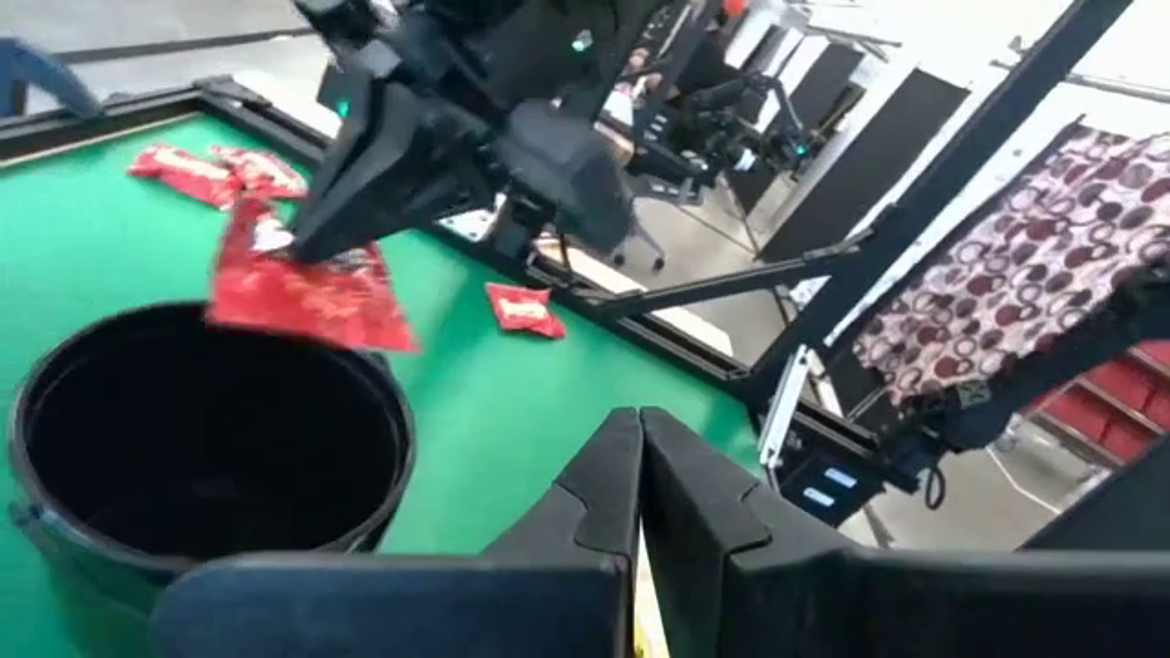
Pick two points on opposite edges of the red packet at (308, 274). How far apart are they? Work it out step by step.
Actual size: about 6.6 cm
Opposite edges: (218, 257), (390, 290)
Size in pixels = sqrt((390 - 218)^2 + (290 - 257)^2) = 175 px
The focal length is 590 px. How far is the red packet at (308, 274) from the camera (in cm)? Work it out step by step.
Depth = focal length * actual size / size in pixels = 590 * 6.6 / 175 = 22.3 cm
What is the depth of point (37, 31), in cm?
221.2
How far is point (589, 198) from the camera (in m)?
0.197
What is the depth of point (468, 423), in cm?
48.3
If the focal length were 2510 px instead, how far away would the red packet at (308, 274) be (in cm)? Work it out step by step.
Depth = focal length * actual size / size in pixels = 2510 * 6.6 / 175 = 94.7 cm
